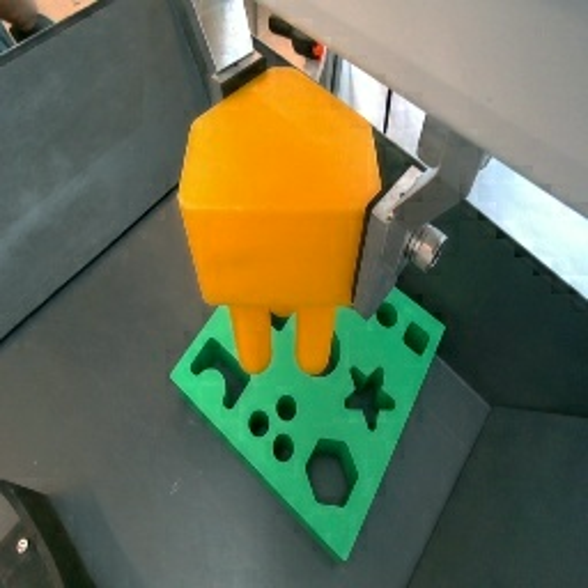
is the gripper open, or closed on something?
closed on the orange piece

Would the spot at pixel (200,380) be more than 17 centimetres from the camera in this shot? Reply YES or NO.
YES

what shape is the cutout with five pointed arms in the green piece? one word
star

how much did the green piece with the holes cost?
can't tell from the photo

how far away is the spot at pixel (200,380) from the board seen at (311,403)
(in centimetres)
12.2

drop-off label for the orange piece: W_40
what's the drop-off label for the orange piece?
the drop-off label for the orange piece is W_40.

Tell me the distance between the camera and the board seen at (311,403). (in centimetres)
38.8

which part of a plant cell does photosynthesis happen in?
the chloroplasts

